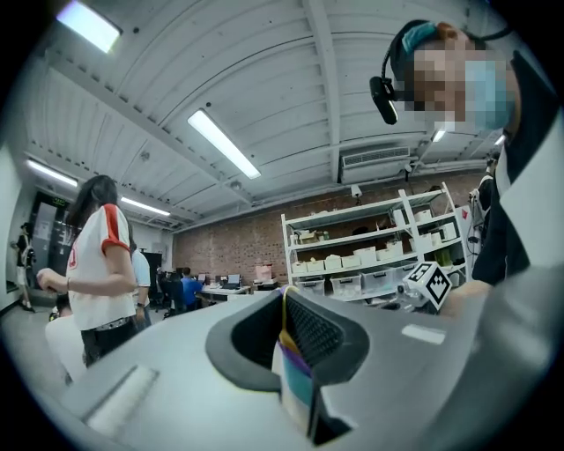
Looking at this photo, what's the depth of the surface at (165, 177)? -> 2.00 m
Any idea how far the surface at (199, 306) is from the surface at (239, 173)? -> 2.85 m
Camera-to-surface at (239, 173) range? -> 2.34 m
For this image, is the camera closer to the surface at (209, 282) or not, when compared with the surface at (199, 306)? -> No
